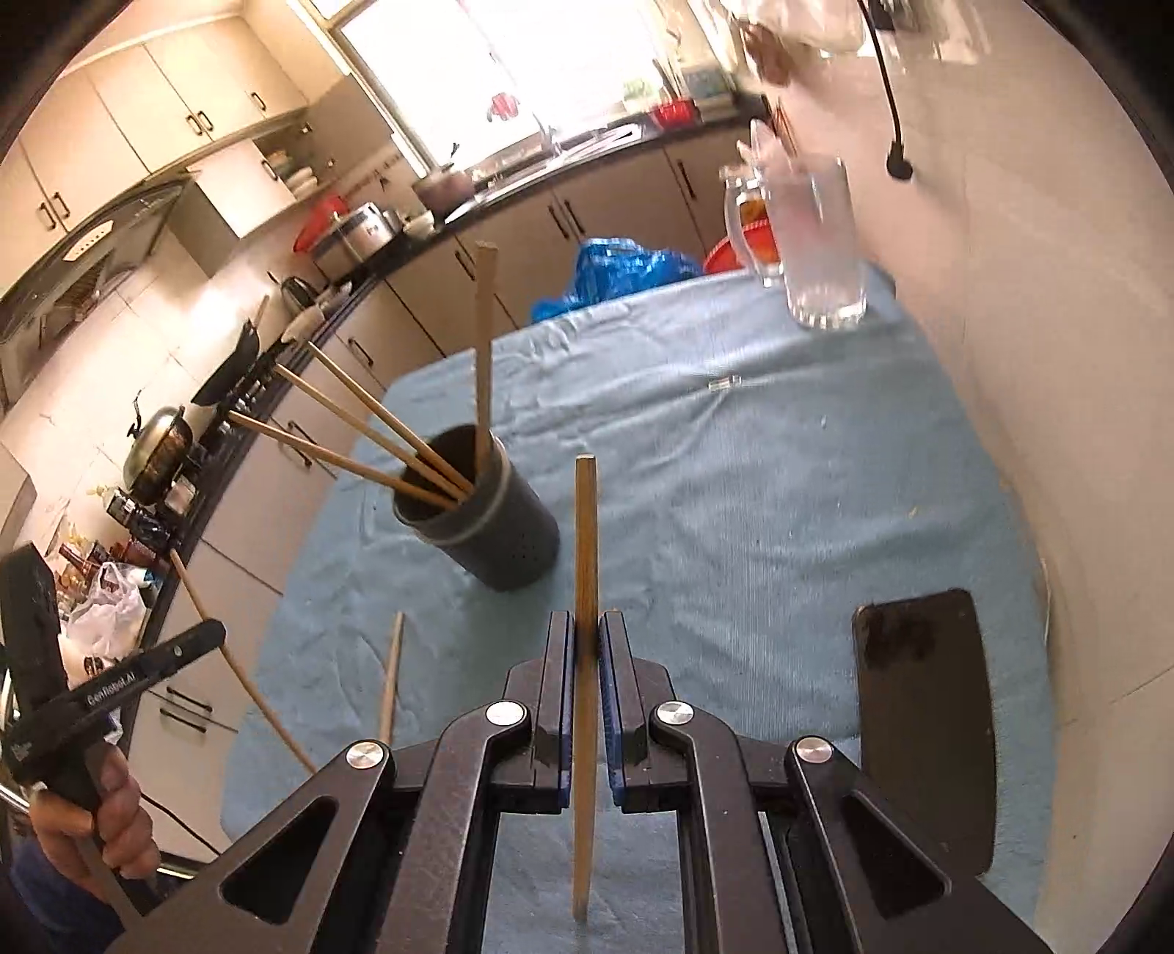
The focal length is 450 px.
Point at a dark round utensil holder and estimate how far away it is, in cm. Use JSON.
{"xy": [499, 534], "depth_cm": 28.1}
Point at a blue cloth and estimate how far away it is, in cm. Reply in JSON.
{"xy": [784, 475], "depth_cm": 28.1}
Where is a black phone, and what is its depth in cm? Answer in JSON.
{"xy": [927, 723], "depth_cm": 15.1}
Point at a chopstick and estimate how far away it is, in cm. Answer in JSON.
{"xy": [401, 485], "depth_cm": 28.0}
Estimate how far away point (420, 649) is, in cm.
32.8
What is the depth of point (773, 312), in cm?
38.3
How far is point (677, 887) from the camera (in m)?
0.163
